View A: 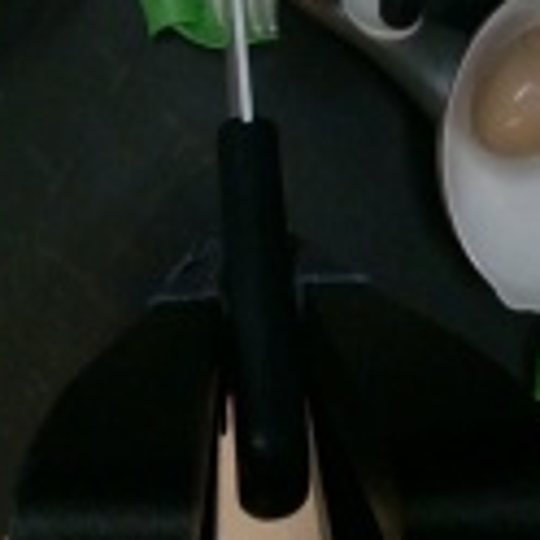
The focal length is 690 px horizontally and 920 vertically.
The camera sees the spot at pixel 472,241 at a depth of 0.338 m.
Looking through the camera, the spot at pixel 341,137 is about 0.351 m away.
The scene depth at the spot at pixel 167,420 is 0.083 m.
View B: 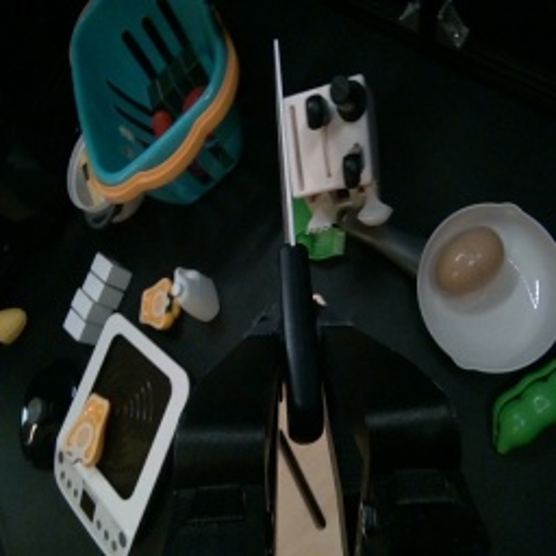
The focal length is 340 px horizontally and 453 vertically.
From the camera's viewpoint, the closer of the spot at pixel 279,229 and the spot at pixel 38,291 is the spot at pixel 279,229.
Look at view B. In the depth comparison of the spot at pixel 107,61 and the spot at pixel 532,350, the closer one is the spot at pixel 532,350.
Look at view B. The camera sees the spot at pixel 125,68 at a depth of 0.546 m.
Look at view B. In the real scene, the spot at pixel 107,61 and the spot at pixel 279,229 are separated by 0.342 m, point to point.
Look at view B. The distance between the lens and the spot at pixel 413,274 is 0.359 m.
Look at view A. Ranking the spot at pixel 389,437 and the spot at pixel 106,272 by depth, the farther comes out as the spot at pixel 106,272.
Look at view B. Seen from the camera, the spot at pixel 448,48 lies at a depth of 0.426 m.
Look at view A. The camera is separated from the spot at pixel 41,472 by 0.075 m.
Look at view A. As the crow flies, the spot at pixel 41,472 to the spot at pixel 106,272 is 0.285 m.
